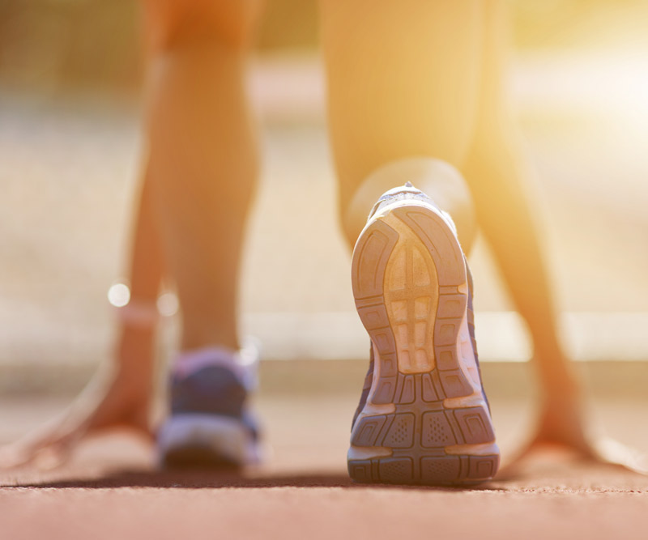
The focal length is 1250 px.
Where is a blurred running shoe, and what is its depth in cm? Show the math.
Pixel: (211, 410)
Opposite edges: (196, 466), (227, 350)
Size in pixels = √((227 - 196)² + (466 - 350)²) = 120 px
Physical size ≈ 11.5 cm
Distance = focal length · physical size / size in pixels = 1250 · 11.5 / 120 = 119.8 cm
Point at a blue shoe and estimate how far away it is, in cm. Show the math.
Pixel: (418, 353)
Opposite edges: (406, 185), (430, 484)
Size in pixels = √((430 - 406)² + (484 - 185)²) = 300 px
Physical size ≈ 22.1 cm
Distance = focal length · physical size / size in pixels = 1250 · 22.1 / 300 = 92.1 cm
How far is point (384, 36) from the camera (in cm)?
102.3
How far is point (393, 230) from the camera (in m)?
0.91
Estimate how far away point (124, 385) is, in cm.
147.9
